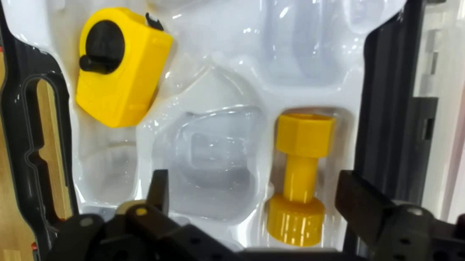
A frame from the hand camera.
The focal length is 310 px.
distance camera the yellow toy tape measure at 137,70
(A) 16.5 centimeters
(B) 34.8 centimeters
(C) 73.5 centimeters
A
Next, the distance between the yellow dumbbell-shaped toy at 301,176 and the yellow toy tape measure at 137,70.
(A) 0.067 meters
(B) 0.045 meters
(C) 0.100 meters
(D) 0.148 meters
C
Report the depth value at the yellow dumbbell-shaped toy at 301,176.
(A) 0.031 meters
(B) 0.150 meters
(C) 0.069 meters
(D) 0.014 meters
B
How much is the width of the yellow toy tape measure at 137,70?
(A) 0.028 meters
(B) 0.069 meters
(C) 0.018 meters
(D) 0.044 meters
D
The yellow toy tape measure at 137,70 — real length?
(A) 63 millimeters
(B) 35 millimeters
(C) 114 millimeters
A
